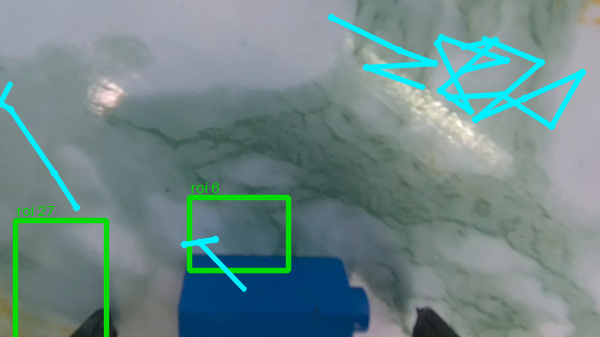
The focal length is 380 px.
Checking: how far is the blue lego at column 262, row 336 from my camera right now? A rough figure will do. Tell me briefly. Estimated at 8 cm.
